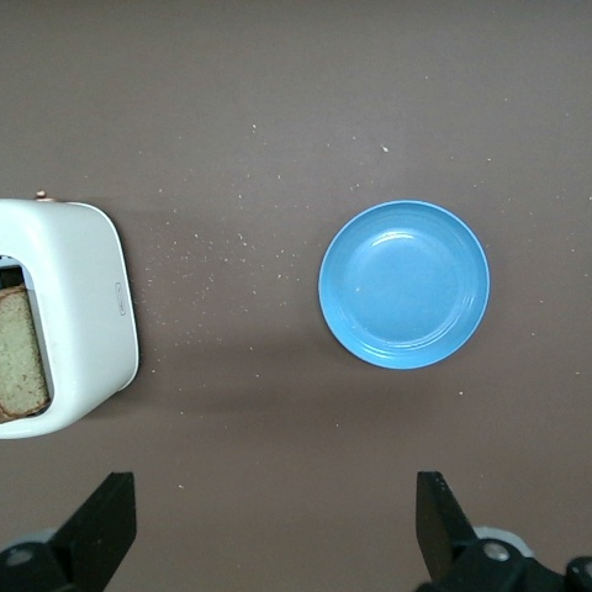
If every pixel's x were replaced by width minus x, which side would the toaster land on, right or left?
right
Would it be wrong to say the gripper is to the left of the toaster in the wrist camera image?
yes
